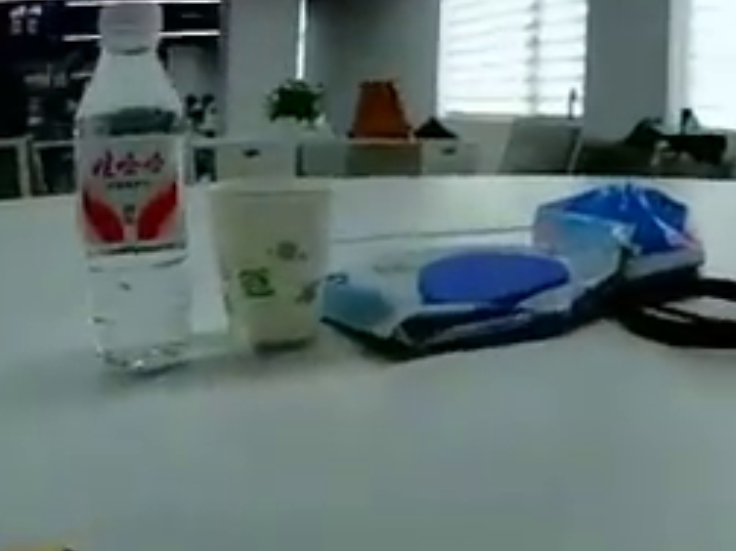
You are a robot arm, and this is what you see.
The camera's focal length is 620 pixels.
**Question:** Determine whether the paper cup near [271, 227] is wider than 4 cm. Write 1 for yes and 0 for no.
**Answer:** 1

**Question:** Could you estimate how far the bottle near [127, 133] is from the camera in cm? Roughly is fine.
**Answer:** 25 cm

**Question:** How far off is the paper cup near [271, 227] from whoever took this picture in cm? Roughly is fine.
**Answer:** 29 cm

